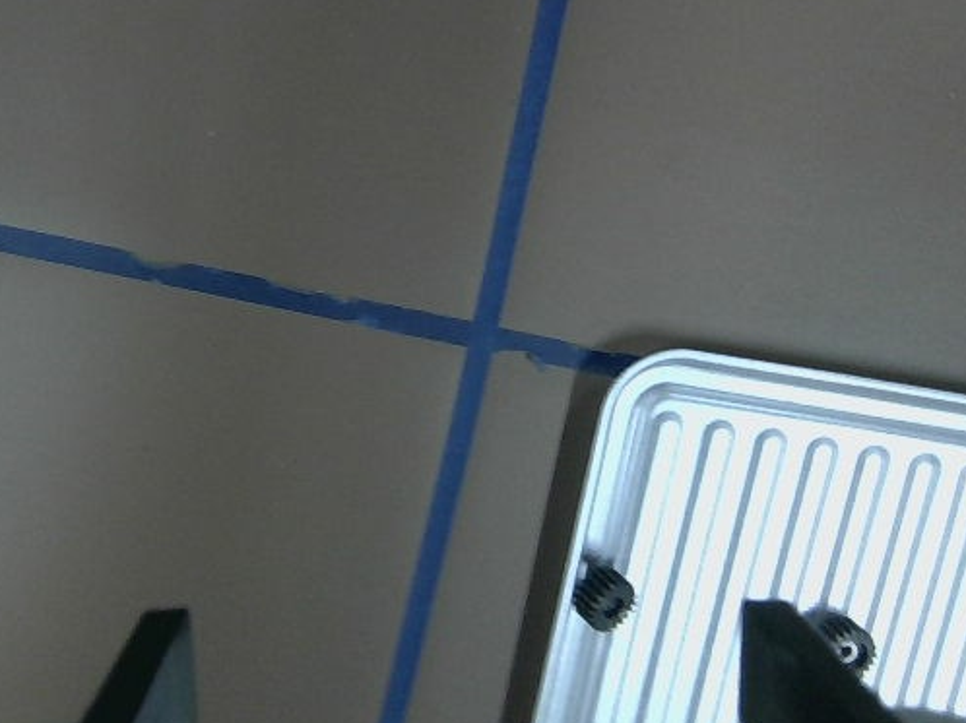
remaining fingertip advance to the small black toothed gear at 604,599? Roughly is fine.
Approximately 166 mm.
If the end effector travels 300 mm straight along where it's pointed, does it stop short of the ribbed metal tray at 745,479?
Nope.
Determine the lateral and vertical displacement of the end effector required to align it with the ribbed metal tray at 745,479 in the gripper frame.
Right: 122 mm, then down: 31 mm.
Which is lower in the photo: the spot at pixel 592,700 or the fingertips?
The spot at pixel 592,700.
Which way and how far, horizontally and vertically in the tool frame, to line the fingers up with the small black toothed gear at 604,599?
Right: 65 mm, then down: 72 mm.
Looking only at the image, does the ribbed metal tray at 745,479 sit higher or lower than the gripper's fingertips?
Higher.
